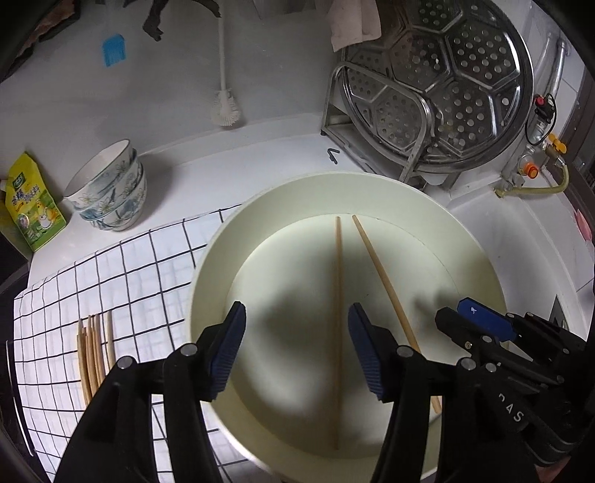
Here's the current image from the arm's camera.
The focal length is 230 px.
### Determine the distance from the wide cream basin seen at x=480, y=260 to pixel x=212, y=388. Use centimeters.
About 26.8 centimetres.

### Estimate the camera's range to the wide cream basin seen at x=480, y=260. Use centimeters.
About 19.2 centimetres.

### How far is the white brush seen at x=223, y=108 located from the checked cloth seen at x=130, y=281? Use centimeters.
About 28.6 centimetres.

### How much farther into the scene does the white brush seen at x=223, y=108 lie than the checked cloth seen at x=130, y=281? Use centimeters.
About 7.6 centimetres.

### How distant is pixel x=374, y=97 from the perforated steel steamer plate seen at x=438, y=81? Use centimeters.
About 11.5 centimetres.

